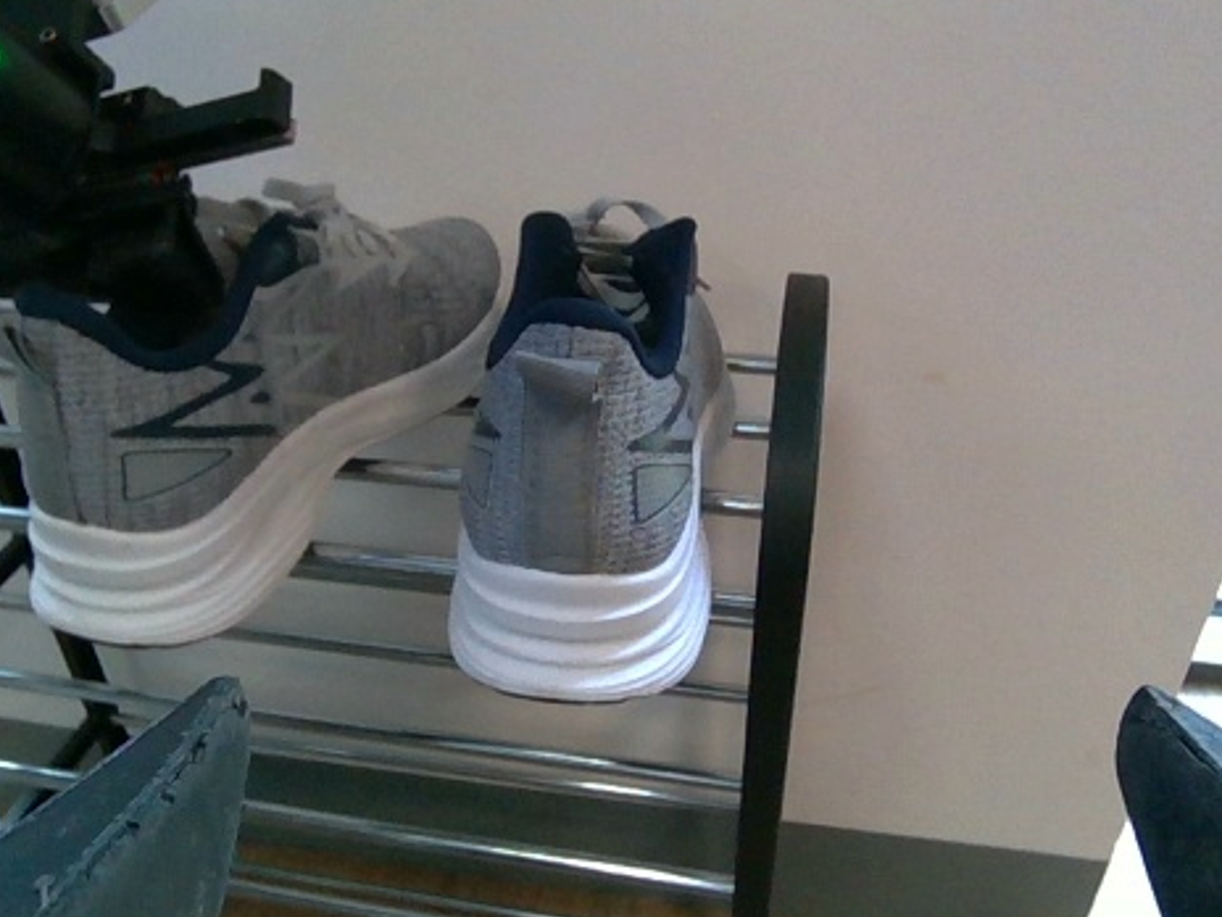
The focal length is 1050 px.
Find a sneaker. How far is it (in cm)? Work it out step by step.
Location: (180, 465)
Endpoints: (29, 506), (498, 278)
Span in pixels = sqrt((498 - 29)^2 + (506 - 278)^2) = 521 px
Actual span: about 17.7 cm
Depth = focal length * actual span / span in pixels = 1050 * 17.7 / 521 = 35.7 cm
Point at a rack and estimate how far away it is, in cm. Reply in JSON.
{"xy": [525, 913], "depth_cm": 82.8}
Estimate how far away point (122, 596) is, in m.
0.33
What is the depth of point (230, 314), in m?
0.32
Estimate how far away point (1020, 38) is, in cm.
46.7
